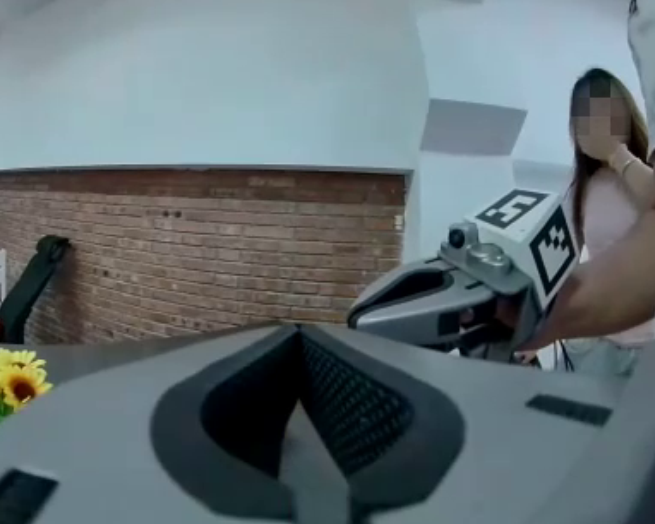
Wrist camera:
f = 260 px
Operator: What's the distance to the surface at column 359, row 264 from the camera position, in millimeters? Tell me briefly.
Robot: Approximately 1162 millimeters.
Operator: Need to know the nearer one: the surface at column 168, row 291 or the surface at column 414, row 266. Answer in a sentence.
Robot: The surface at column 414, row 266 is closest.
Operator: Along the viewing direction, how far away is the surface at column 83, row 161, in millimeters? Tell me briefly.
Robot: Around 947 millimeters.
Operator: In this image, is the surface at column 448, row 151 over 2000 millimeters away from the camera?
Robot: No.
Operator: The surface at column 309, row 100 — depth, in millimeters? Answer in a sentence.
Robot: Its depth is about 925 millimeters.
